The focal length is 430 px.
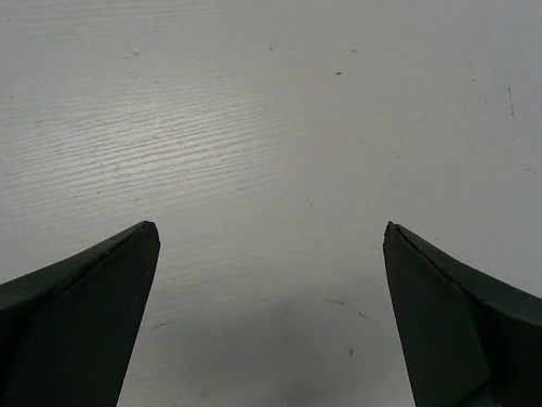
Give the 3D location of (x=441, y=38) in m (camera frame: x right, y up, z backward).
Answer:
(0.132, 0.128, -0.316)

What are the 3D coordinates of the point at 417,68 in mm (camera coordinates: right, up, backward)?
(110, 102, -311)

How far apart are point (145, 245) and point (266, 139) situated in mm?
166

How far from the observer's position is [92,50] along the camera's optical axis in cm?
27.6

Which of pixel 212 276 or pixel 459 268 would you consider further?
pixel 212 276

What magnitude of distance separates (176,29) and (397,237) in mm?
224

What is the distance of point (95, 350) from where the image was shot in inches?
4.15

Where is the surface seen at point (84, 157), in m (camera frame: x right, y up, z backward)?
(-0.118, 0.029, -0.272)

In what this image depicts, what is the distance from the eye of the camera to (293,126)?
0.964ft

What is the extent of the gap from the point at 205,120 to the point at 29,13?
0.425 feet

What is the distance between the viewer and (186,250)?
279mm

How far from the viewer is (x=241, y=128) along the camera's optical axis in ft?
0.945

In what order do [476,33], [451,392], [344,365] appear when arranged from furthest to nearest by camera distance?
[476,33] → [344,365] → [451,392]

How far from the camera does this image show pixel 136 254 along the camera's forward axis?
0.132m

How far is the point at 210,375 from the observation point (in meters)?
0.277

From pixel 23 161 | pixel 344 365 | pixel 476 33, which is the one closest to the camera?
pixel 23 161

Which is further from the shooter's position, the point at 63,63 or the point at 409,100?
the point at 409,100

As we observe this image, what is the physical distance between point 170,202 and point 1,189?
101 mm

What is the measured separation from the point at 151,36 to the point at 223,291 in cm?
17.6

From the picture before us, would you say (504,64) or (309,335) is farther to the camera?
(504,64)

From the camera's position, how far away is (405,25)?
312 millimetres

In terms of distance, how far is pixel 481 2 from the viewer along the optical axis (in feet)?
1.063

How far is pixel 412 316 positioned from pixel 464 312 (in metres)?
0.036
